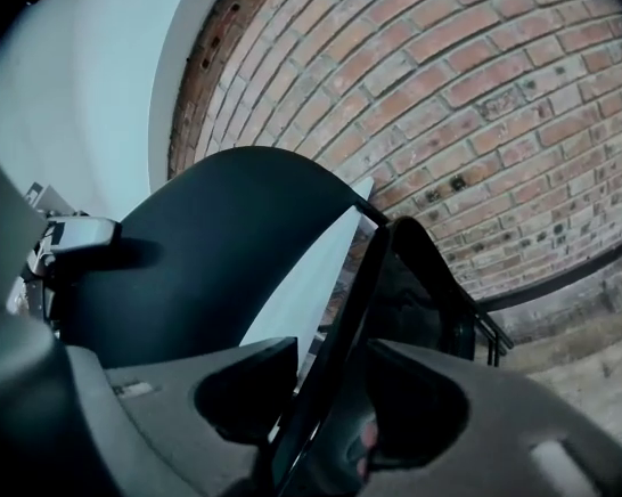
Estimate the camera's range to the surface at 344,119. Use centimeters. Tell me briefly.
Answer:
Looking through the camera, the surface at 344,119 is about 34.8 cm away.
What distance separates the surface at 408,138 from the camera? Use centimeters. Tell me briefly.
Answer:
From the viewpoint of this photo, the surface at 408,138 is 31.4 cm away.
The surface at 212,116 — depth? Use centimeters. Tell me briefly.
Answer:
The camera is separated from the surface at 212,116 by 47.0 cm.
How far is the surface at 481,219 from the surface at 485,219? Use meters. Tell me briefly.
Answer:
The surface at 481,219 and the surface at 485,219 sit about 0.014 m from each other.
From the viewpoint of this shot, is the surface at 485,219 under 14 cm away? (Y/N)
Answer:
N
